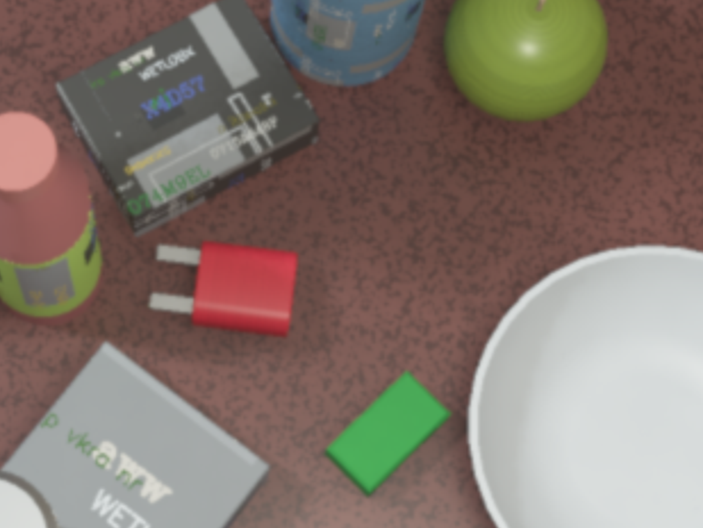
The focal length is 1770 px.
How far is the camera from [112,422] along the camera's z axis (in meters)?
0.723

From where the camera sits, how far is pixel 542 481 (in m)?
0.754

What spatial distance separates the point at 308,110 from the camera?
2.534 feet

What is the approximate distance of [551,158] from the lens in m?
0.805

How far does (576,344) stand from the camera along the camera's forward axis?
2.525 ft
